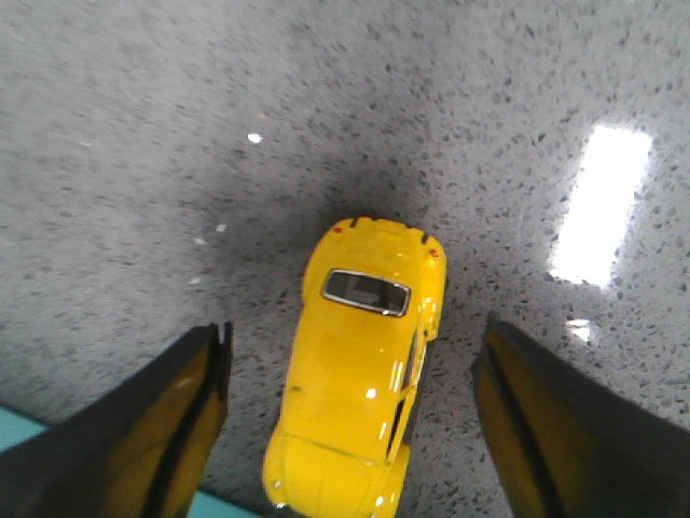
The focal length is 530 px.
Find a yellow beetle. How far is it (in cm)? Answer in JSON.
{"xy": [336, 459], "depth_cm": 15.4}
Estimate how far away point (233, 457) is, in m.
0.21
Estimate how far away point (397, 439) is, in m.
0.16
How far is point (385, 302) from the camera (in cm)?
15.3
